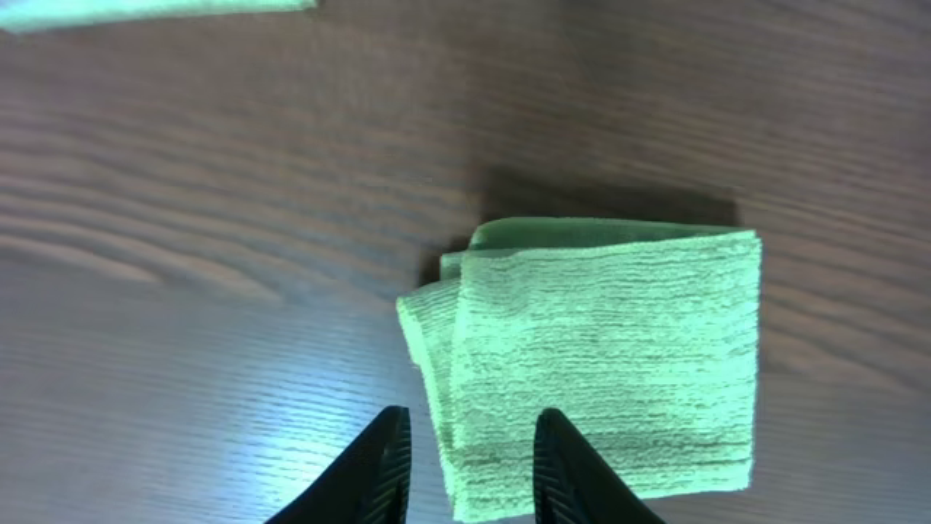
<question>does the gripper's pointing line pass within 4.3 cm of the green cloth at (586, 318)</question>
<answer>no</answer>
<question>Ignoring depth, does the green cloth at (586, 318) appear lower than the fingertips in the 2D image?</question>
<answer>no</answer>
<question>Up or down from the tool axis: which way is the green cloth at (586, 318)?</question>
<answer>down</answer>
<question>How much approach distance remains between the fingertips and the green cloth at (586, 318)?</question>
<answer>10.9 cm</answer>
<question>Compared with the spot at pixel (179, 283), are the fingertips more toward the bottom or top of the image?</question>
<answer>bottom</answer>
